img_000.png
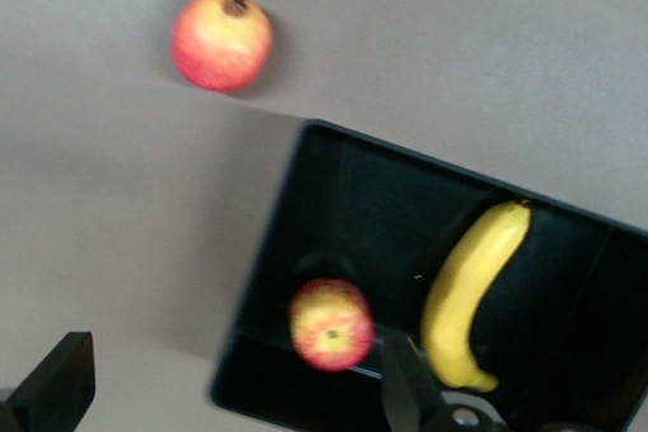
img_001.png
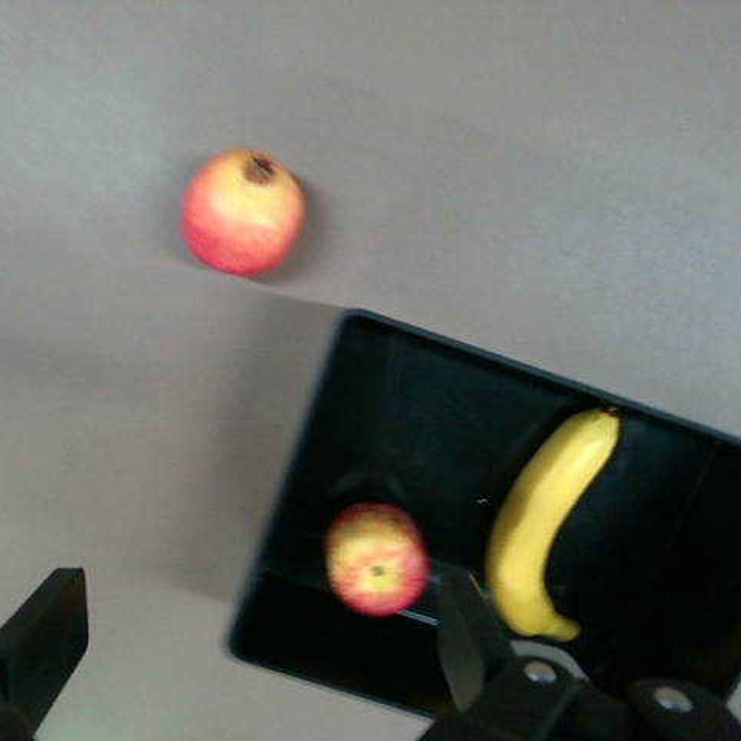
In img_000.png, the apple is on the left.
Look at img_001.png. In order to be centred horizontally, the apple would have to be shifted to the right.
